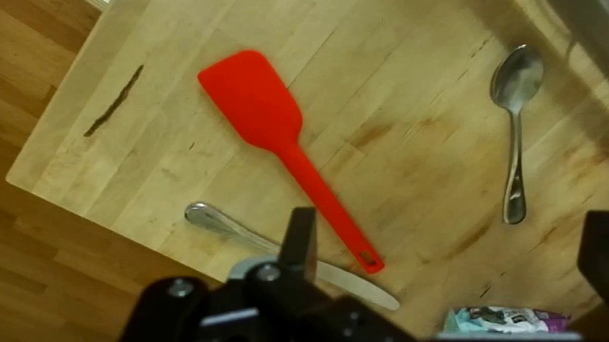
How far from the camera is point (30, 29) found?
1295mm

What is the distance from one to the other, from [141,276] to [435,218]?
4.651 feet

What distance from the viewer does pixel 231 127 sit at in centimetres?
42.2

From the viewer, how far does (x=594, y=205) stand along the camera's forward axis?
0.475 metres

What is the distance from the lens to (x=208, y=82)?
0.397 metres

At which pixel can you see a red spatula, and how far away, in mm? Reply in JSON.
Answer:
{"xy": [256, 97], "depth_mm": 403}

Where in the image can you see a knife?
(356, 285)

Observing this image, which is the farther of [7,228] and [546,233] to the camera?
[7,228]

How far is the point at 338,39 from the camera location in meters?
0.384

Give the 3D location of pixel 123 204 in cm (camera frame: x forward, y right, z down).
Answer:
(46.2, -16.1, 3.0)

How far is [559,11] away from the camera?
373 mm

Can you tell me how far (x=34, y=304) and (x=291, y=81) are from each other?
1.696 meters

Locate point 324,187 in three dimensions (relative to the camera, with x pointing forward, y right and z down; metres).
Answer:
(0.450, 0.019, 0.015)

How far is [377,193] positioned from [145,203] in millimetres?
211

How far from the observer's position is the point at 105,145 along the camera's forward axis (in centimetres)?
42.9

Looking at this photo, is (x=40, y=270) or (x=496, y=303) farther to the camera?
(x=40, y=270)

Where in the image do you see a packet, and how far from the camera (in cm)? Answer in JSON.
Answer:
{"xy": [505, 318], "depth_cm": 52.1}

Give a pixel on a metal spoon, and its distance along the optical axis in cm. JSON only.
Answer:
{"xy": [517, 76], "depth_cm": 37.5}

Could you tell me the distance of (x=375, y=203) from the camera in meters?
0.467

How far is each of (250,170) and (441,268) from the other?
0.230m
